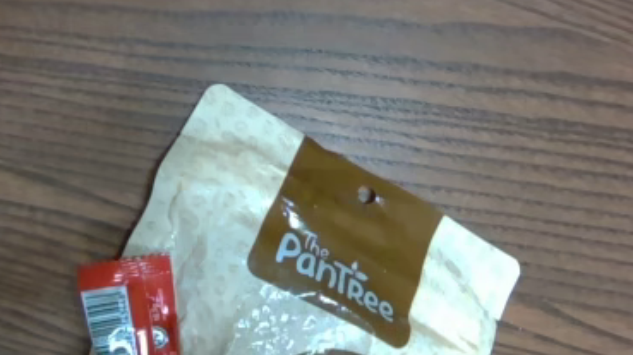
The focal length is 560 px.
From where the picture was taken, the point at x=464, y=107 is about 253 millimetres away.
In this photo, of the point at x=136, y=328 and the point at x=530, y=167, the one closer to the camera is the point at x=136, y=328.
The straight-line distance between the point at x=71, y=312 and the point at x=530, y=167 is 206 millimetres.
